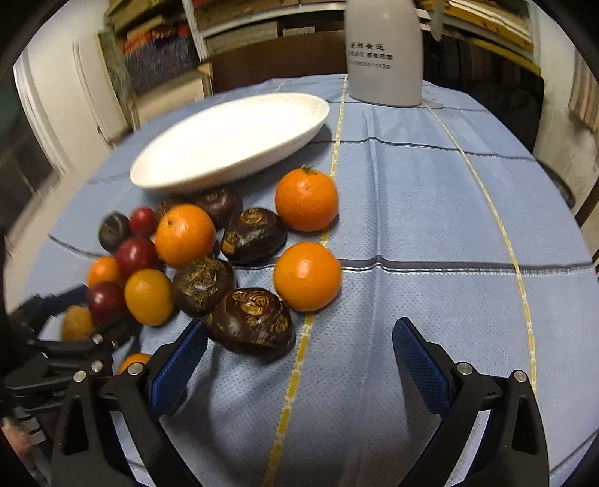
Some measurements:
spatial distance the surface at (390, 333) to the surface at (303, 152) ... 20.0 centimetres
the surface at (242, 392) z-depth ... 10.6 centimetres
the surface at (484, 211) depth value ... 15.1 centimetres
closest to lens, the surface at (340, 191) or the surface at (381, 360) ... the surface at (381, 360)
the surface at (211, 111) z distance from camera ... 31.1 centimetres
the surface at (390, 333) range from camera ... 11.4 centimetres
the surface at (340, 191) distance from the surface at (211, 111) ... 28.9 centimetres
viewer distance to the surface at (303, 152) ... 23.3 centimetres
